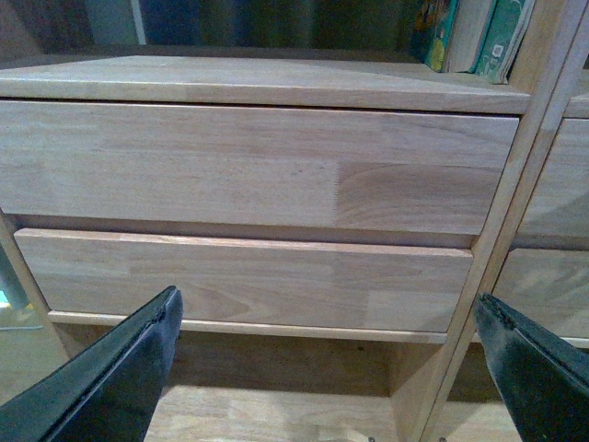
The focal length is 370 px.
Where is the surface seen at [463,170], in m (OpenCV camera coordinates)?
(0.173, -0.057, 0.375)

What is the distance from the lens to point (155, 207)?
1.382 ft

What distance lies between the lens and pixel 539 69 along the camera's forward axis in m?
0.33

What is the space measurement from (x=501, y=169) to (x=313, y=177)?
19.2 cm

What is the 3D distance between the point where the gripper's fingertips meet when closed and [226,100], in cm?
29.4

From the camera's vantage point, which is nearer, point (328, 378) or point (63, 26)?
point (63, 26)

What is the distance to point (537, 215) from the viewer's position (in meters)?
0.41

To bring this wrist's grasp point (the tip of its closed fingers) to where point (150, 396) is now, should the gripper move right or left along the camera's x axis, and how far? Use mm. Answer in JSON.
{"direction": "left", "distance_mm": 42}

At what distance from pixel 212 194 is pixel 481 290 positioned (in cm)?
35.4

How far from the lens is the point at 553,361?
0.07m

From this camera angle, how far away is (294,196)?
0.40m

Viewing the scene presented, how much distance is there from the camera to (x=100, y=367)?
0.07 metres

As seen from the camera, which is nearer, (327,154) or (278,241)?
(327,154)

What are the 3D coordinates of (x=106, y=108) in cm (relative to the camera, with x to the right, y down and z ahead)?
(-18.5, -11.6, 35.9)

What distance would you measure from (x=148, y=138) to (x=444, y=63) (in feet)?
1.12

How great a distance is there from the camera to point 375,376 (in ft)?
2.86

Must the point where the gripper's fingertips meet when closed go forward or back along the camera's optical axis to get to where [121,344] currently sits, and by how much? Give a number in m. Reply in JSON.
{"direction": "back", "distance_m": 0.028}

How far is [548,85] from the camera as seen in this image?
32.9 cm

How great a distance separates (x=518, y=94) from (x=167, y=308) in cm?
37.4

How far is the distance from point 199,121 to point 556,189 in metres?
0.38

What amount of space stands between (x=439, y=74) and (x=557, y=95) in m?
0.13

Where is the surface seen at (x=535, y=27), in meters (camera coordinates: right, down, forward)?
(0.218, -0.180, 0.330)

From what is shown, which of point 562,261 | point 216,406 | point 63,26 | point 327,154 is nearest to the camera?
point 327,154

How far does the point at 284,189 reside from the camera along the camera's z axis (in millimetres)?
397

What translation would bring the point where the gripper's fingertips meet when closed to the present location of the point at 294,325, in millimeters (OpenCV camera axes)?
(-8, 118, 415)

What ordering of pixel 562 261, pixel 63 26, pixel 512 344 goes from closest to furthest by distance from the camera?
pixel 512 344
pixel 562 261
pixel 63 26

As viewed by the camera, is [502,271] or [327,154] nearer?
[327,154]
